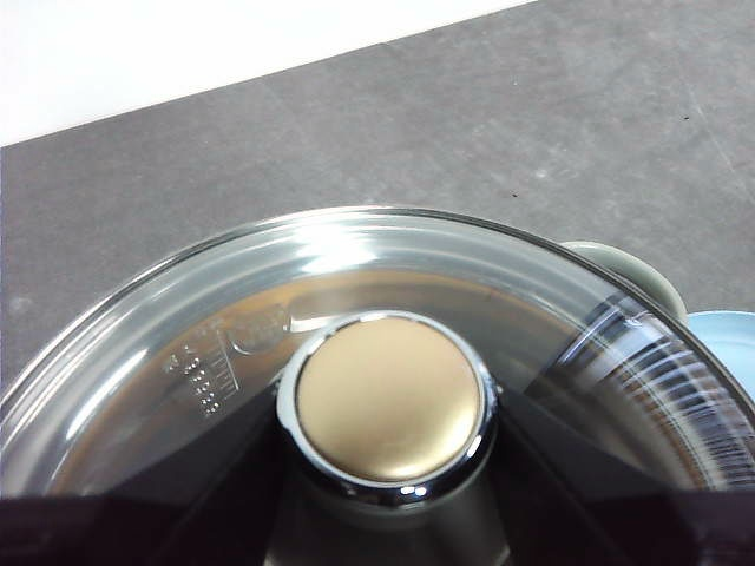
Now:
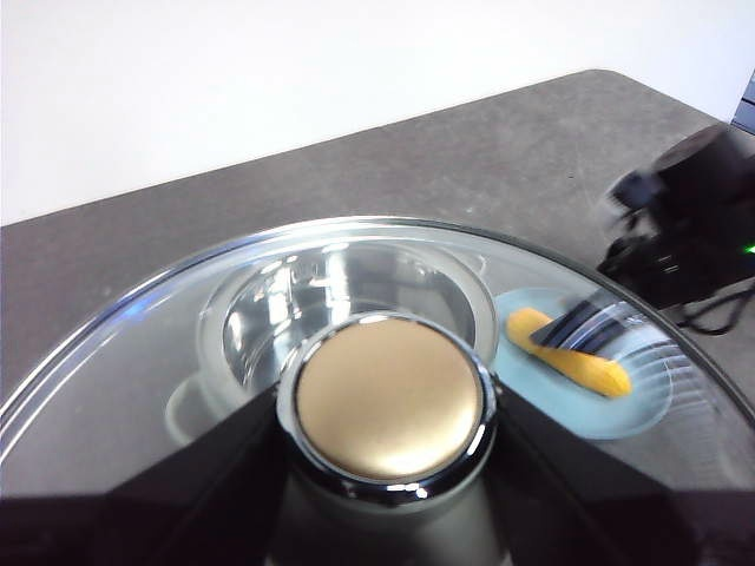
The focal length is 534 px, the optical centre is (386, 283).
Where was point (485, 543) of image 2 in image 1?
moved
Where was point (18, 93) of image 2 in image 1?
out of view
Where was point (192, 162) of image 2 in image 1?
[89, 100]
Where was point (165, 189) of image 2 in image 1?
[45, 146]
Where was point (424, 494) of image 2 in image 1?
moved
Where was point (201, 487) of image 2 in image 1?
on the gripper
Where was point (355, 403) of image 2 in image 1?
moved
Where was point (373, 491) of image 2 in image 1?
moved
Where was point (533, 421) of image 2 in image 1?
on the gripper
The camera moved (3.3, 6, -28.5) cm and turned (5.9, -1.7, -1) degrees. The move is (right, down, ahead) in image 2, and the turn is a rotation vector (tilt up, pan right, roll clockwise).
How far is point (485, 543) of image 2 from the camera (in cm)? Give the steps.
Same point in image 1: it moved, so can't triangulate
Depth by eye ≈ 10.5 cm
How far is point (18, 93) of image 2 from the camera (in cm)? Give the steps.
Same point in image 1: out of view, so can't triangulate
Depth by eye ≈ 63.7 cm
